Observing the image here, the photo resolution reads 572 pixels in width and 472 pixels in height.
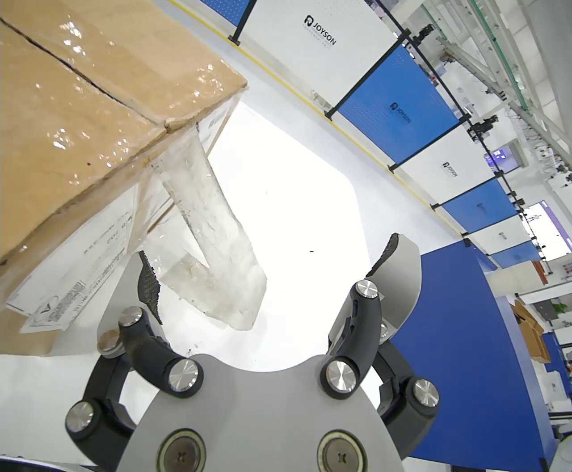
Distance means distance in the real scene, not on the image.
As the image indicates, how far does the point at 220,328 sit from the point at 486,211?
15.863 feet

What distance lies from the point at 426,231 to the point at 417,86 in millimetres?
1822

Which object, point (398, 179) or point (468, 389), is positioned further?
point (398, 179)

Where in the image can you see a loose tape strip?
(215, 250)

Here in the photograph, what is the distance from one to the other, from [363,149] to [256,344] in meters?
3.309

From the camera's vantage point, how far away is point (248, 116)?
475 mm

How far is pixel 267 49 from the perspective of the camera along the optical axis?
7.601 feet

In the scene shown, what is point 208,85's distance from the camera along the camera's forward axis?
164 millimetres

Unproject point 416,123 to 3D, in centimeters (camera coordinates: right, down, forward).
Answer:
(188.2, -142.9, 264.6)

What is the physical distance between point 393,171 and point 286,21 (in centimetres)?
234.7

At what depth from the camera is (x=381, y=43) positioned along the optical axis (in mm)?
2164

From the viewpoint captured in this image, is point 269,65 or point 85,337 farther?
point 269,65

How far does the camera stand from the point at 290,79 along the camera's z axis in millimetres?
2549

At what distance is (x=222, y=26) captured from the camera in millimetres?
2174

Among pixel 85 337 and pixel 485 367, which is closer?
pixel 85 337

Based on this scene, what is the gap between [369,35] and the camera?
83.86 inches

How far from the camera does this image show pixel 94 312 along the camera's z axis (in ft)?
0.653

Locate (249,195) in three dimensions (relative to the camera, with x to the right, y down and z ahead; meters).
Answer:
(-0.036, -0.065, 0.371)
